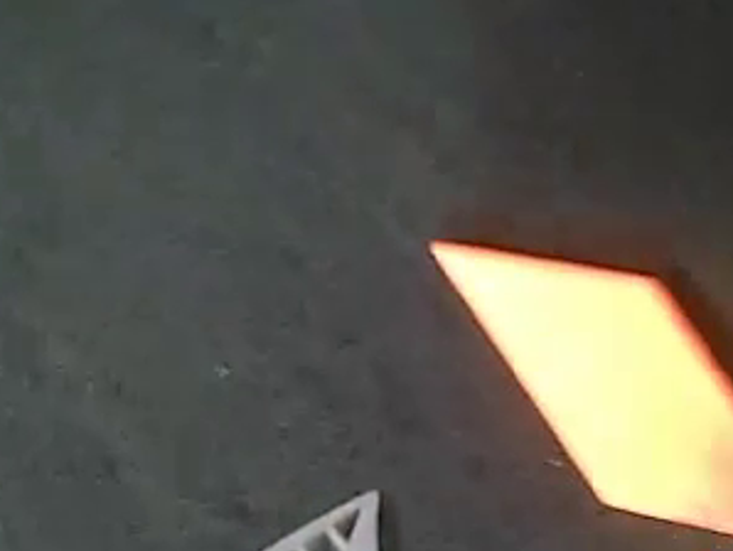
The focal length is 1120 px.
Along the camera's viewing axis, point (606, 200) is 15.2 cm out.
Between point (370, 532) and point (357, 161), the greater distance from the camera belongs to point (357, 161).
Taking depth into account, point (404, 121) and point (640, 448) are 5.7 cm apart.
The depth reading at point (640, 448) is 15.3 cm.
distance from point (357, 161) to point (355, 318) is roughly 2.3 cm
